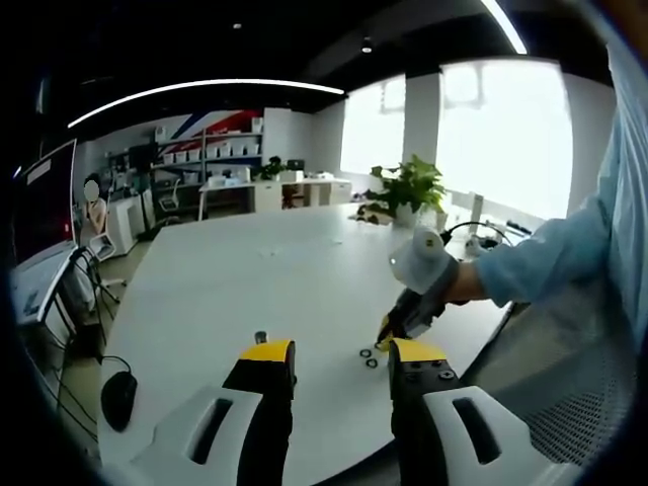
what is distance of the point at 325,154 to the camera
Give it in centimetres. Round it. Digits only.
499

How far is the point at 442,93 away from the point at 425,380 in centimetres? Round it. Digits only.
328

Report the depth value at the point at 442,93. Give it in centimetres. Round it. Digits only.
212

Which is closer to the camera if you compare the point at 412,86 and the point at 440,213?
point at 440,213

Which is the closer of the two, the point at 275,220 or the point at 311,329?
point at 311,329

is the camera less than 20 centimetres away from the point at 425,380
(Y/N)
Y

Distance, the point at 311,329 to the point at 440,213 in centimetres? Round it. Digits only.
97

